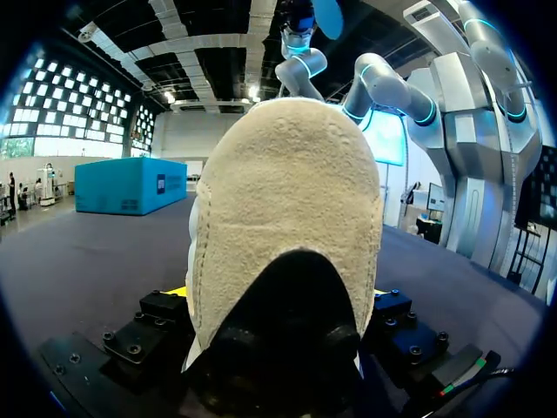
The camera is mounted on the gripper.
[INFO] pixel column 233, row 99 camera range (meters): 5.920
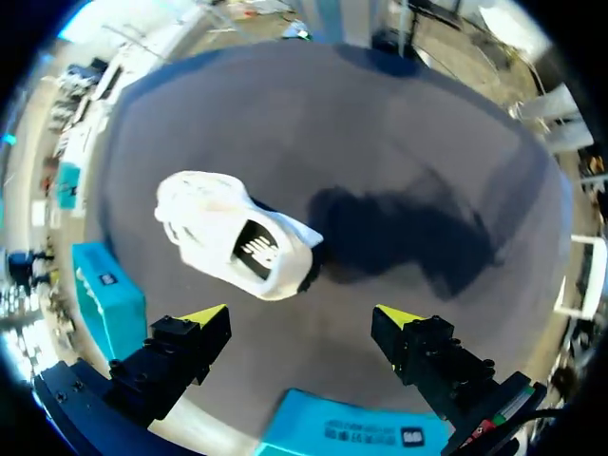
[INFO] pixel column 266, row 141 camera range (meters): 0.284
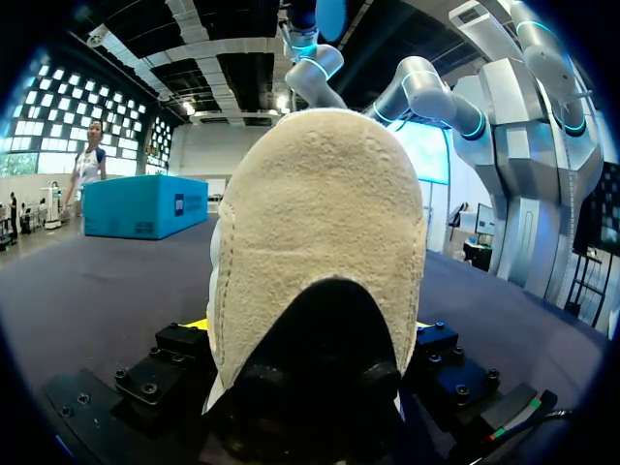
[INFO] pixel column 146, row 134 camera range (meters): 4.108
